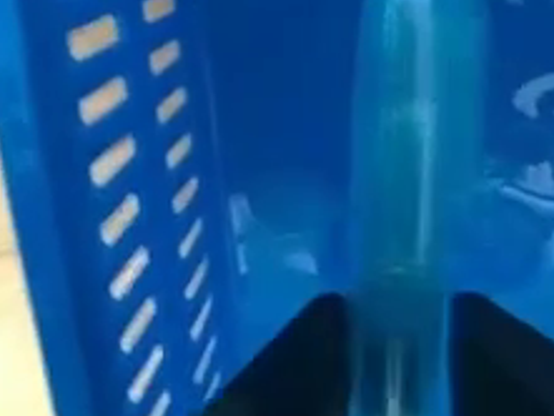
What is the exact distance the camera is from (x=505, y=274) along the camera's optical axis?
14.2 centimetres

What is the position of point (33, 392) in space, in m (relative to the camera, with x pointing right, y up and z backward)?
(-0.044, -0.034, -0.152)

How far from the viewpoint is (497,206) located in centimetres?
13.7

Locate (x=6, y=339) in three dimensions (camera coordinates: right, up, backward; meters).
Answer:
(-0.048, -0.023, -0.148)

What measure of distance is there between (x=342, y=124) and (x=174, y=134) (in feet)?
0.098

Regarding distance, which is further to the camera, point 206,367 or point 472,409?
point 206,367

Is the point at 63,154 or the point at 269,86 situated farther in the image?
the point at 269,86

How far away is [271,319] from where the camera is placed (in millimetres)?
144

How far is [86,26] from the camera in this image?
0.284 feet

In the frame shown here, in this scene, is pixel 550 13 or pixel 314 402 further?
pixel 550 13

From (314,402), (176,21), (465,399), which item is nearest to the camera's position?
(314,402)

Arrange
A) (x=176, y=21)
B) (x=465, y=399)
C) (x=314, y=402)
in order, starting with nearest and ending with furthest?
1. (x=314, y=402)
2. (x=465, y=399)
3. (x=176, y=21)

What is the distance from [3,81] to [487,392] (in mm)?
58

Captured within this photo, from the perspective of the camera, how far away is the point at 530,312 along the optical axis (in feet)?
0.474

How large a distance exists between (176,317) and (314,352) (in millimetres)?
35

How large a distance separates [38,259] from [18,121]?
0.045 feet

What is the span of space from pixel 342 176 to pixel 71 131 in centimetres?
6.1

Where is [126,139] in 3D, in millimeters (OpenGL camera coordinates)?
(-18, 8, -98)

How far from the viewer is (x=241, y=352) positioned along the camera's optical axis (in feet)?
0.483

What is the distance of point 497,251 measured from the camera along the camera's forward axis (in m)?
0.140

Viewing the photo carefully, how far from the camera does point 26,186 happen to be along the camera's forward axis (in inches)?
3.03

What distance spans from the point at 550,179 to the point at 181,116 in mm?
63

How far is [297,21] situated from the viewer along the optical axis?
0.125m
